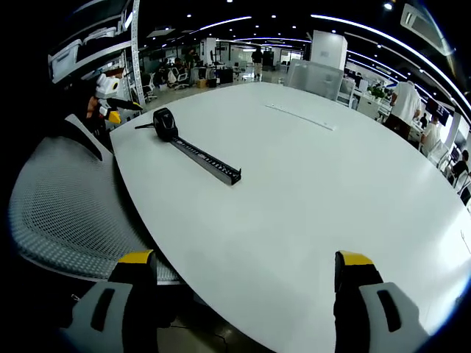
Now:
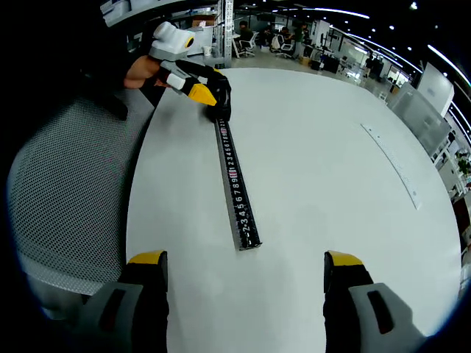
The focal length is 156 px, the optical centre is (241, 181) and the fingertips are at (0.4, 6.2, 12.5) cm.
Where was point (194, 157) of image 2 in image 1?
[169, 166]
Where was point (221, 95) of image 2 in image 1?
[169, 119]
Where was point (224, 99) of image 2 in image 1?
[171, 122]
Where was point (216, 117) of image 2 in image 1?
[169, 137]
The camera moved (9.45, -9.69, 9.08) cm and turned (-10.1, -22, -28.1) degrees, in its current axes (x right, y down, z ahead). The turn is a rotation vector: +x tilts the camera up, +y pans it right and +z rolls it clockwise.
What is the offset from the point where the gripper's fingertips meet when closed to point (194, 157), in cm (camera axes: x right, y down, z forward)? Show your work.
Match in image 1: (169, 166)
Lens distortion: small
With the camera's turn undone = (169, 166) rotated by (10.1, 22, 28.1) degrees = (251, 123)
Disparity in x = 251 - 194 = 57 px
Pixels from centre = 251 - 241 = 10 px
Depth = (focal length * move right - pixels from centre * move ahead) / disparity = (156 * 9.45 - 10 * 9.08) / 57 = (1474.2 - 90.8) / 57 = 1383.4 / 57 = 24.3 cm
Right of the camera: about -7.6 cm
Down from the camera: about -3.9 cm
Offset = (right, down, depth) - fingertips = (-7.6, -3.9, 24.3) - (0.4, 6.2, 12.5) = (-8.0, -10.1, 11.8) cm
Would closing now pinch that exact spot? no
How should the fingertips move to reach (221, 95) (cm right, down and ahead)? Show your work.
Match in image 1: (169, 119)
Lens distortion: too large to triangulate
Depth by eye: about 26.3 cm
Right of the camera: about -3.7 cm
Down from the camera: about -16.3 cm
Offset = (right, down, depth) - fingertips = (-3.7, -16.3, 26.3) - (0.4, 6.2, 12.5) = (-4.1, -22.5, 13.8) cm
Would closing now pinch that exact spot? no
